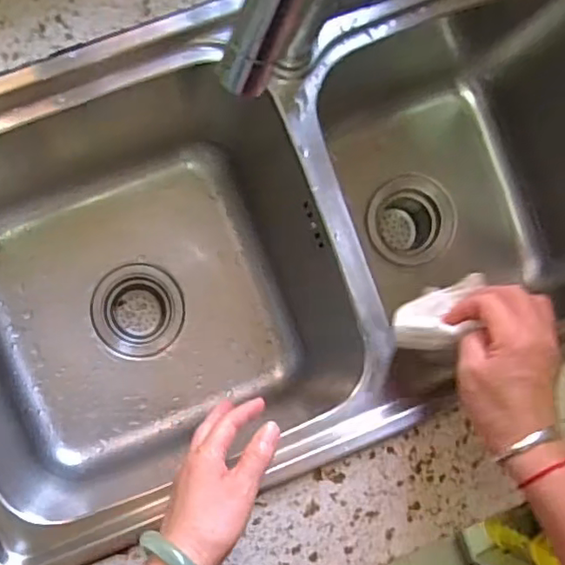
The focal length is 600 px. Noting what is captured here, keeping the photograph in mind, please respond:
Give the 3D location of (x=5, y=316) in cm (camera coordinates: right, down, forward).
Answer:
(-32.0, 4.2, 65.5)

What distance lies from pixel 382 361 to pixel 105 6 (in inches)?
15.11

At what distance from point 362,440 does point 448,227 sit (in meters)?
0.358

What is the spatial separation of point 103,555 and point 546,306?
1.344 ft

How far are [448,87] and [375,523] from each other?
518mm

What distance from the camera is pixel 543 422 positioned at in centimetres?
45.6

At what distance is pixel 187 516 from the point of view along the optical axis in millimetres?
376

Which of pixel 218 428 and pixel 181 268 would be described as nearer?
pixel 218 428

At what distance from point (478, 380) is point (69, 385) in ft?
1.478

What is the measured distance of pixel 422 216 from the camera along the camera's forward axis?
84.8cm

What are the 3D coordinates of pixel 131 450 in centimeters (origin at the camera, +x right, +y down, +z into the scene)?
(-17.8, 19.9, 66.1)

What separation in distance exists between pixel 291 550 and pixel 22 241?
1.498 ft

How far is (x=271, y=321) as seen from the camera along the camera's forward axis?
0.727m

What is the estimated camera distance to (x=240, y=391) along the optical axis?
705 mm

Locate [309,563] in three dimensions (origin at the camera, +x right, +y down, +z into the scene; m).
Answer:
(0.023, 0.254, 0.509)

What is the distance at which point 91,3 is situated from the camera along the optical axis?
52.9 cm

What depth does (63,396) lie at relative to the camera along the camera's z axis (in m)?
0.668

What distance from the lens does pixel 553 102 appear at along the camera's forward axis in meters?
0.733

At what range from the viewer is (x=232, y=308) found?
0.730 metres

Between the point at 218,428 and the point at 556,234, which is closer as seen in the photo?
the point at 218,428
